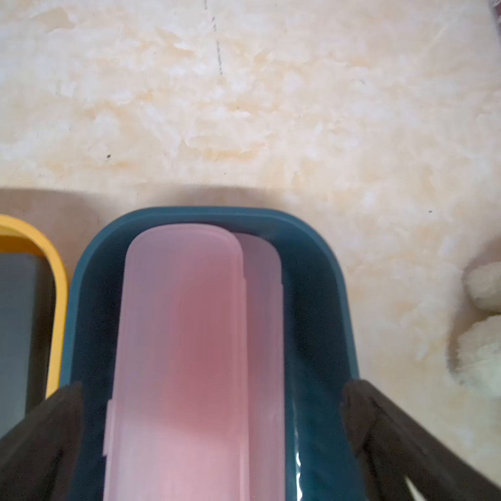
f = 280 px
**Can you confirm the jaws are lined up with the blue tub at pixel <198, 214> to within 1.4 centimeters?**
No

**Tell me whether the jaws would still fall short of the blue tub at pixel <198, 214> once pushed 4.8 centimeters along their axis.**
Yes

